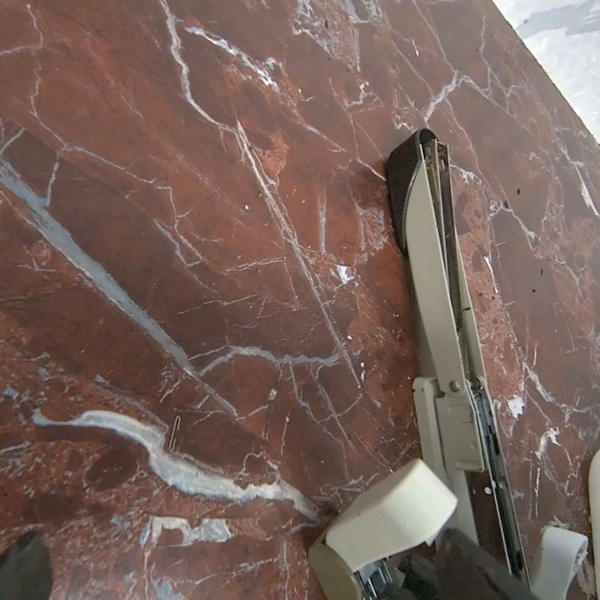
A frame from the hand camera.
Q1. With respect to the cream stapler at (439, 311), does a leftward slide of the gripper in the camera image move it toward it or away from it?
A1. away from it

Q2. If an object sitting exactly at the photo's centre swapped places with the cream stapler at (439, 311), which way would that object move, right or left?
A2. right

